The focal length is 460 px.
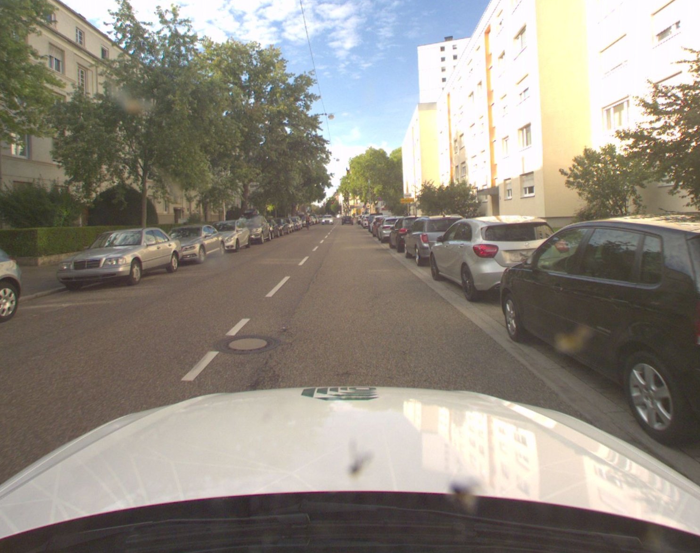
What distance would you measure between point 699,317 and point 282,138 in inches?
1963

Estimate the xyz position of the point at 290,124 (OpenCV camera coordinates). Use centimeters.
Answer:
(-613, -1524, 4476)

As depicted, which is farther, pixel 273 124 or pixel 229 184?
pixel 273 124

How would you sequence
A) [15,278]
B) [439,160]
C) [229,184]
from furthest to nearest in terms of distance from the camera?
1. [439,160]
2. [229,184]
3. [15,278]

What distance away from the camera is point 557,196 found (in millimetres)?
23827

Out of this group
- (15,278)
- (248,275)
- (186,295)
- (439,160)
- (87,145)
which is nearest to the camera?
(15,278)

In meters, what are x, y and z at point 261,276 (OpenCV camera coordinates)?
(-2.27, -0.03, 11.69)

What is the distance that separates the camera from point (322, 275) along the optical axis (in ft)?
39.0

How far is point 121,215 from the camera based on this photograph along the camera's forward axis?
26378 millimetres

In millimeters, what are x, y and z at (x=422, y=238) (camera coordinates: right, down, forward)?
(2036, -1101, 13191)

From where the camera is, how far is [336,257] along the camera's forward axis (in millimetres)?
17408

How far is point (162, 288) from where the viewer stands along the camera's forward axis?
983cm

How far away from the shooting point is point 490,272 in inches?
302

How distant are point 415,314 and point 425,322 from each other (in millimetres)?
532

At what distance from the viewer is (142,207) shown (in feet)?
89.2

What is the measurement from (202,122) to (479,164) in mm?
24401

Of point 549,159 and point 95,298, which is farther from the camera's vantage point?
point 549,159

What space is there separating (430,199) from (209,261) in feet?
107

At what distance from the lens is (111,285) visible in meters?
11.1

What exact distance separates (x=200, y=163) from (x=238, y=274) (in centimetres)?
1254

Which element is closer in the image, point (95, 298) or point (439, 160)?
point (95, 298)

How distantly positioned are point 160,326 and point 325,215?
229ft

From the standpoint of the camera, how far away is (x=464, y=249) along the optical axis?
8198 mm
